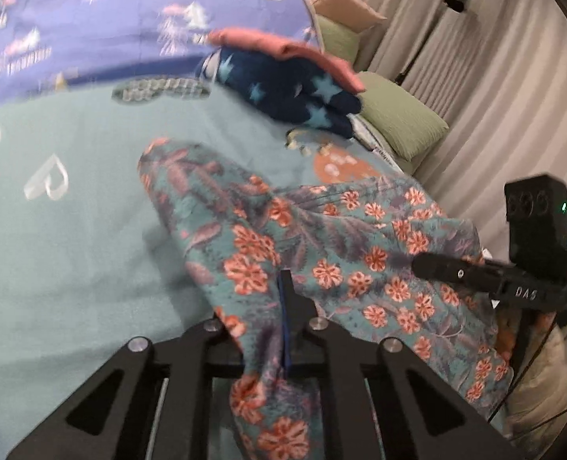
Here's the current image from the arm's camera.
Q1. What is the distance between the teal blanket seen at (76, 244) and the floral garment seen at (315, 244), measured point to point?
A1. About 14.6 centimetres.

Q2. Would the teal blanket seen at (76, 244) be more than 20 centimetres from the camera in this shot?
A2. No.

Q3. How far do you reckon pixel (142, 396) is from pixel (300, 92)?
A3. About 34.3 centimetres.

Q4. Which object, pixel (260, 287) or the floral garment seen at (315, 244), has more distance to the camera?
A4. The floral garment seen at (315, 244).

Q5. Range to pixel (142, 396)?
A5. About 5.0 centimetres.

Q6. Depth-wise, pixel (300, 92) or pixel (100, 318): which comes first?
A6. Pixel (100, 318).

Q7. What's the distance to pixel (186, 178) from the camera position?
A7. About 10.4 centimetres.

